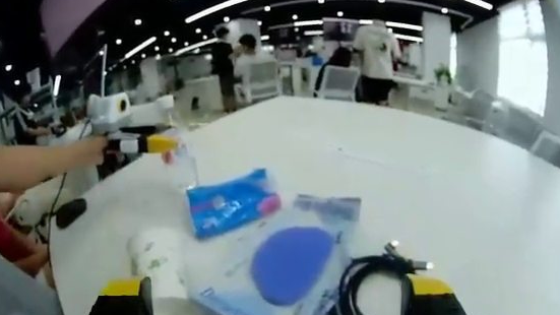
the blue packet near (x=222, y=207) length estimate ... 127 mm.
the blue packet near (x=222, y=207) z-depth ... 300 mm.
